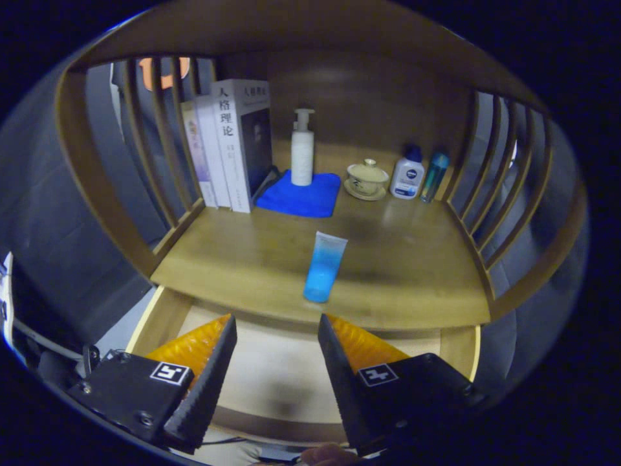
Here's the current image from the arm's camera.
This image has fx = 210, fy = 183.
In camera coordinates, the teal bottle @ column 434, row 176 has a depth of 384 millimeters.
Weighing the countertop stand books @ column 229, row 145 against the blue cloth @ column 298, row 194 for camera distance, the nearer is the countertop stand books.
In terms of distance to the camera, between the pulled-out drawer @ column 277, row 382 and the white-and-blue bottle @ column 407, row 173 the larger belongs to the white-and-blue bottle.
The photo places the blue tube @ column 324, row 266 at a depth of 223 millimeters.
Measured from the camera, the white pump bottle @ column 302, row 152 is 371 millimeters away.
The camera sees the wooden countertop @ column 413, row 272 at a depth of 271 millimeters.
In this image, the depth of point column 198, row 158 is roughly 282 millimeters.
